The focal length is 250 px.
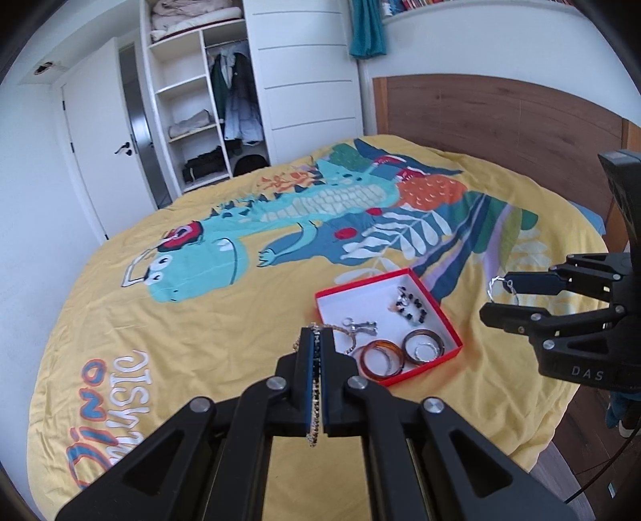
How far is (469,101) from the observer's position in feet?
2.399

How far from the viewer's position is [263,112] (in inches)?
51.67

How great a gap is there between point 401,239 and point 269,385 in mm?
595

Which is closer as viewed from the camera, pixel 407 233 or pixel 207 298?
pixel 207 298

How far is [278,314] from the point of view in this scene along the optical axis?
483mm

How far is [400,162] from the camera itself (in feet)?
2.925

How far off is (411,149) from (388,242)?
2.003 feet

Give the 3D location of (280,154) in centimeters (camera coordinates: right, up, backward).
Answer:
(-24.9, 77.9, -152.2)

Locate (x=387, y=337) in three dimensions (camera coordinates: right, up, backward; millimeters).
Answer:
(123, -119, -411)

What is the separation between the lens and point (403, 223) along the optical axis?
0.658 meters

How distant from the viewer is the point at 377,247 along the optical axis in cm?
59.0

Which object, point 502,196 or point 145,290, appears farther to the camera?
point 145,290

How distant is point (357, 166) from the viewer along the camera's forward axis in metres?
1.039

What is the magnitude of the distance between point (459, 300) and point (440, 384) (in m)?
0.189

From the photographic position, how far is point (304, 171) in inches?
43.49

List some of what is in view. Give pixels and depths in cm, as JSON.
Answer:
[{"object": "box", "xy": [368, 301], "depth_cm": 47.6}, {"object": "bedspread", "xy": [200, 328], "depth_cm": 46.9}]

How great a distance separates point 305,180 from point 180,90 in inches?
51.68

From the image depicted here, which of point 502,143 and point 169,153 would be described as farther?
point 169,153
